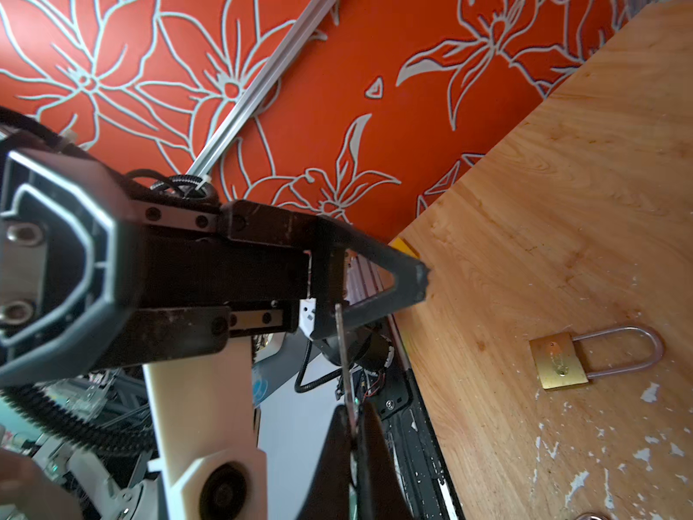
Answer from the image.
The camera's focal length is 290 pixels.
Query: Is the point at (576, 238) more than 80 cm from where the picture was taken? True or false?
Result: false
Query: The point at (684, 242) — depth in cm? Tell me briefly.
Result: The estimated depth of the point at (684, 242) from the camera is 31.5 cm.
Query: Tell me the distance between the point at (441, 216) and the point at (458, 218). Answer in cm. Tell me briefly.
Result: Measured point to point, the point at (441, 216) and the point at (458, 218) are 5.2 cm apart.
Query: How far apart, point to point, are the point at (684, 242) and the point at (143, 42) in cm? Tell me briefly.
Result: The straight-line distance between the point at (684, 242) and the point at (143, 42) is 82.9 cm.
